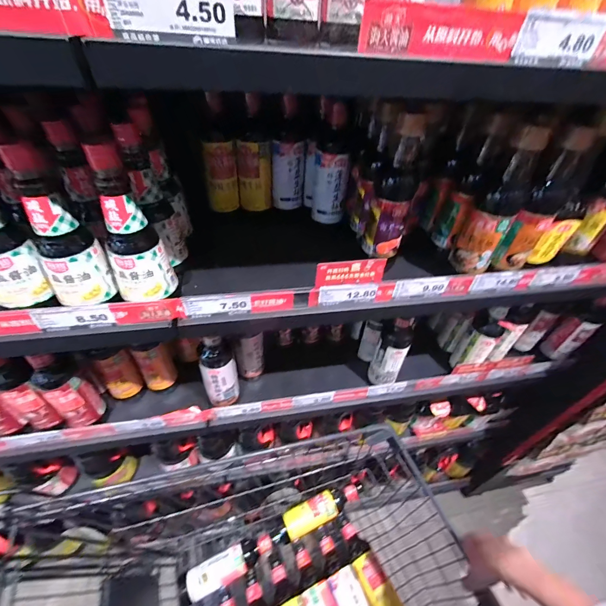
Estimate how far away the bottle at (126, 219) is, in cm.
37.4
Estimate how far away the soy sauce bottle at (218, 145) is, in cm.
57.1
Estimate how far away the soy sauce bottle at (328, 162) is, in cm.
56.4
